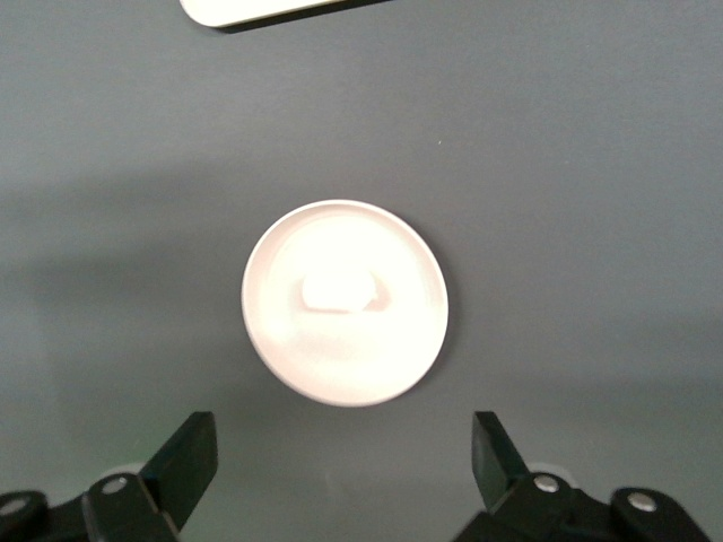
Q: Give the 3D distance separating the plate near 394,344 and the bun near 337,291. Report lengths in centimetres. Roughly is fine. Tell me briefly.
A: I'd say 8 cm.
Q: Estimate the distance from the camera to point 580,356. Report lengths in centimetres. Roughly is fine. Tell me briefly.
A: It's roughly 40 cm from the lens.
Q: For the log: distance between point 580,356 and point 490,36 in centimetres? Roughly is fine. Tell me briefly.
A: 29 cm
Q: What's the distance from my viewpoint to point 490,36 in centimetres? Roughly is fine. Tell me briefly.
A: That's 36 cm.
Q: Report the depth value at the bun near 337,291. Report lengths in centimetres. Roughly is fine. Tell me briefly.
A: About 38 cm from the camera.
